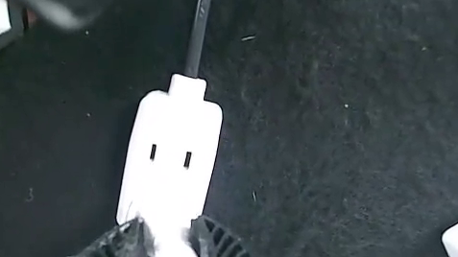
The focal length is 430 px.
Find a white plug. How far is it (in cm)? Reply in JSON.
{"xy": [176, 129], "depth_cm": 13.8}
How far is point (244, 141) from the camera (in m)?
0.153
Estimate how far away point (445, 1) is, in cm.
14.0
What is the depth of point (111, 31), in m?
0.138
